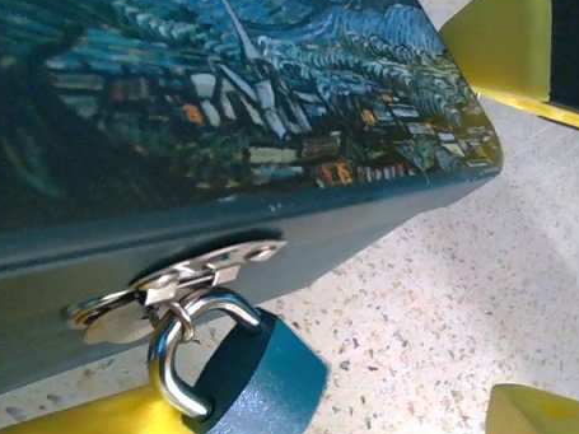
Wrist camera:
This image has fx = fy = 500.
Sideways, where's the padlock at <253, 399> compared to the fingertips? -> left by 0.5 inches
